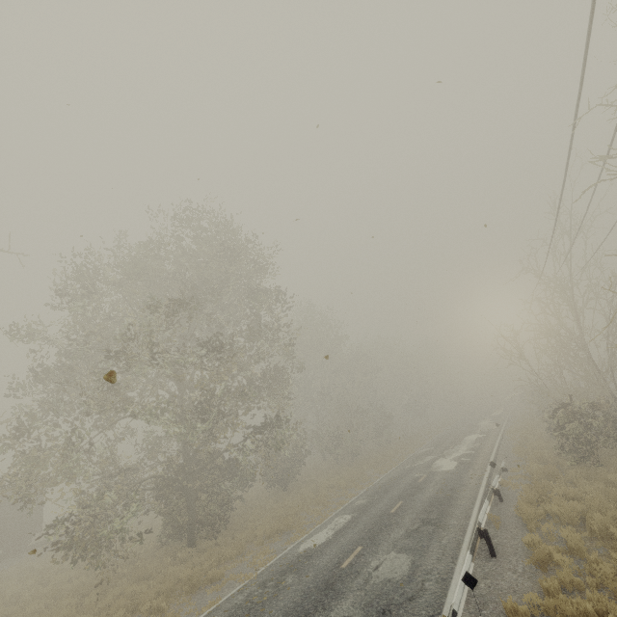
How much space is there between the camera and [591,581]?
23.7 ft

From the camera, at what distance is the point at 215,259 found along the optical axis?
1795 cm

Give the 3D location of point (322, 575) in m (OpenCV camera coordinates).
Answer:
(0.46, 8.76, 10.13)

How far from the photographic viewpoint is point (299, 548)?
13016 mm

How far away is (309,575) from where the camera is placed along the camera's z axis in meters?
10.3

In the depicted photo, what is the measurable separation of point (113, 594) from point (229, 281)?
15.1m

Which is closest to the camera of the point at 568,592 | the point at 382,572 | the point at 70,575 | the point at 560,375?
the point at 568,592

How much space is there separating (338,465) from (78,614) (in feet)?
76.6

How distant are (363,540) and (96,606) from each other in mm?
10789

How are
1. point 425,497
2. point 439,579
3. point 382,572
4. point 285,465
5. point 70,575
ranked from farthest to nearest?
point 285,465 > point 70,575 > point 425,497 > point 382,572 > point 439,579

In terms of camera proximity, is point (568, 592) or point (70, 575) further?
point (70, 575)

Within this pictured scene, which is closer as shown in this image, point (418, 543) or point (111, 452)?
point (418, 543)

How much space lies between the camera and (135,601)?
12.0 m

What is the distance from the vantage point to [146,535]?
20516mm

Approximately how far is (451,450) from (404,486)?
9.58 metres

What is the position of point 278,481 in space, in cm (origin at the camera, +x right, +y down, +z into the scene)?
(-249, 1422, 2534)

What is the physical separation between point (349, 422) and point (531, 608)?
28.6 meters

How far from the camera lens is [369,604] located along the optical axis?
26.5 feet

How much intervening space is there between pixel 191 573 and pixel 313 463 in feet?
88.9

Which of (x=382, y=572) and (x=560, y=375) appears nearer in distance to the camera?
(x=382, y=572)

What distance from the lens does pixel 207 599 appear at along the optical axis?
35.9 feet
